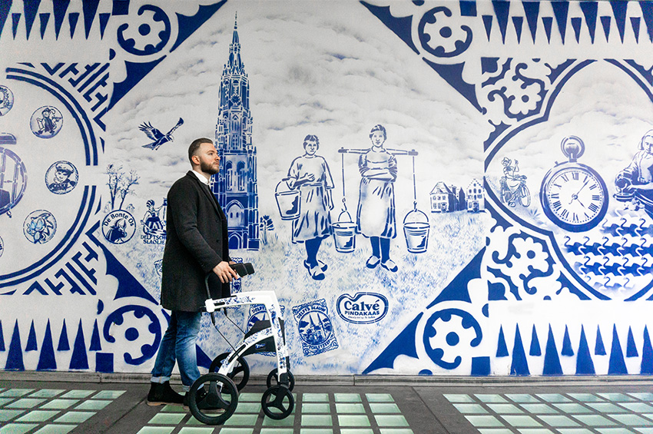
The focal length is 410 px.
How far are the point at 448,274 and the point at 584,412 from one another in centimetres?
119

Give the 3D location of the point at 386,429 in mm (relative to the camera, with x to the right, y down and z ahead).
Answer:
(329, 1178, 2277)

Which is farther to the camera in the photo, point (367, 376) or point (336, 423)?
point (367, 376)

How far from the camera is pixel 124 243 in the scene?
319 cm

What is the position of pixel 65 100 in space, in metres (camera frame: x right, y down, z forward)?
(-2.08, -0.93, 3.28)

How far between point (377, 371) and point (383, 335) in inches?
10.6

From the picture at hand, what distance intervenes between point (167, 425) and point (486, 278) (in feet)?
7.86

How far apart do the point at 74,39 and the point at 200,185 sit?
188 centimetres

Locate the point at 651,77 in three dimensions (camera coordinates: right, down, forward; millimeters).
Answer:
(2605, -1116, 3303)

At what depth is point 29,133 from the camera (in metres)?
3.28

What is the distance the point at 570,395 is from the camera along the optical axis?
287 centimetres

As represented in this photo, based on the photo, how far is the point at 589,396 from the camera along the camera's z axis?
2.83 metres

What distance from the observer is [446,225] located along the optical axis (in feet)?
10.5

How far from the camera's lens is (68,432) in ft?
7.17

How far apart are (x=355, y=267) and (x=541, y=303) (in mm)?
1459

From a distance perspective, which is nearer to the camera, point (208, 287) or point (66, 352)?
point (208, 287)

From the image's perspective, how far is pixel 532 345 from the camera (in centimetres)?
314

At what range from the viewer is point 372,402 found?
8.85 ft

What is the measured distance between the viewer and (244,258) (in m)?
3.15

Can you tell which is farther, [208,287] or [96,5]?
[96,5]

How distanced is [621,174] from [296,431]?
3.09 m
